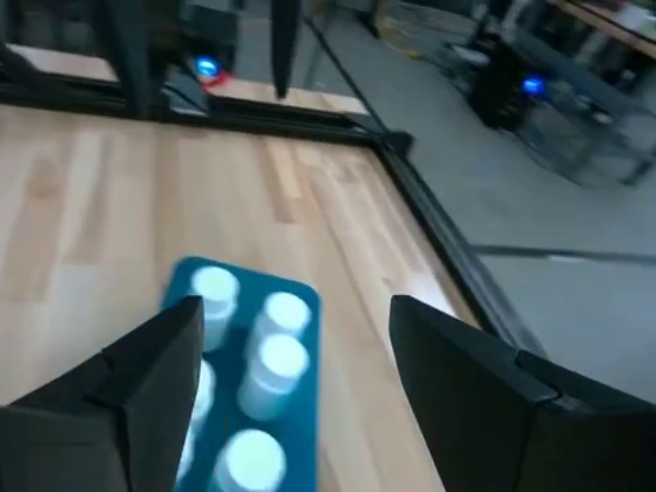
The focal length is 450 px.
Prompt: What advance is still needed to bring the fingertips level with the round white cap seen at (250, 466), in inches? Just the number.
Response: 4.0

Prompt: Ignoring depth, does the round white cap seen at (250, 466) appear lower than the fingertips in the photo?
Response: yes

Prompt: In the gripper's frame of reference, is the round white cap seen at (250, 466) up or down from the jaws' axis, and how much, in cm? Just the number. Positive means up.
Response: -15.7

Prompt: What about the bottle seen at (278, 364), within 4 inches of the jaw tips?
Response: no

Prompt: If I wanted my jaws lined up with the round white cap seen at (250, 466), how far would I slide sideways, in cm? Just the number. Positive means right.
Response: -1.8

